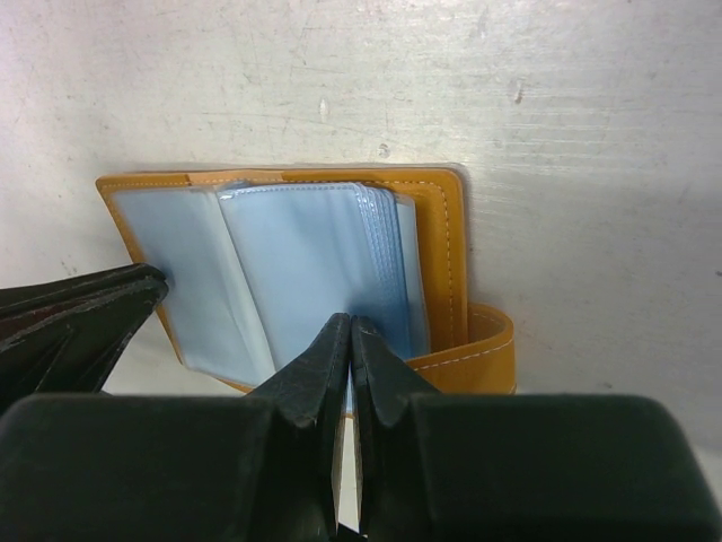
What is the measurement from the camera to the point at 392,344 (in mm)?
149

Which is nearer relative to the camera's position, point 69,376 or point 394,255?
point 394,255

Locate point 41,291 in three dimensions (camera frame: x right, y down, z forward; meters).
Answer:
(-0.123, 0.009, 0.170)

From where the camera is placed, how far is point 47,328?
16.5 centimetres

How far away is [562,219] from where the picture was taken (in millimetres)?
107

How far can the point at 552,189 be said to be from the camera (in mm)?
105

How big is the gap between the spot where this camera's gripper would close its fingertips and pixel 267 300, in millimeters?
40

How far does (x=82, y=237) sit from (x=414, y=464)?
0.262 m

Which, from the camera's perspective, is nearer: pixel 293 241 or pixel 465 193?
pixel 465 193

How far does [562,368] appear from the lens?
4.94 inches

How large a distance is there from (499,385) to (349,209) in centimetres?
6.7

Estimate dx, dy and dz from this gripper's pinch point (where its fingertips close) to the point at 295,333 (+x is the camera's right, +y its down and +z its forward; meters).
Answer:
(-0.022, 0.006, 0.024)

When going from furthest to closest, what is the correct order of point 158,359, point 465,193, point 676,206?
1. point 158,359
2. point 465,193
3. point 676,206

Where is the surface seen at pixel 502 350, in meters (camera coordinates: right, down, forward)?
(0.040, 0.023, 0.124)

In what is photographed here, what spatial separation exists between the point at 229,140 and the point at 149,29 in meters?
0.045

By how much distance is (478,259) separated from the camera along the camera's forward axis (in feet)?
0.405

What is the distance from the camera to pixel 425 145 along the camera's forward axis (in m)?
0.116

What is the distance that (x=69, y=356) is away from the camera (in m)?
0.178

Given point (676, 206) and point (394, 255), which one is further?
point (394, 255)

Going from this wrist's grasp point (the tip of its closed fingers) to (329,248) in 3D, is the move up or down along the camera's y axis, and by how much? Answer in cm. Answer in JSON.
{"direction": "up", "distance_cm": 2.5}

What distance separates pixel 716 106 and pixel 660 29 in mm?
18

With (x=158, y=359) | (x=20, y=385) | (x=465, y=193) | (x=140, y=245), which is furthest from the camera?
(x=158, y=359)

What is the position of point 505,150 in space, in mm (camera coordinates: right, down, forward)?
(35, -28, 106)

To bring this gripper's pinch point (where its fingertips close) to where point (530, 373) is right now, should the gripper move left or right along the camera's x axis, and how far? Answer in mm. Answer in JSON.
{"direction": "right", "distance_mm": 54}

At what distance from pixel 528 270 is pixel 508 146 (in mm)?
33

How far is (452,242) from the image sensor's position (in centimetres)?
12.3

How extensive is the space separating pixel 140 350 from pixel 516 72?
26.1 centimetres
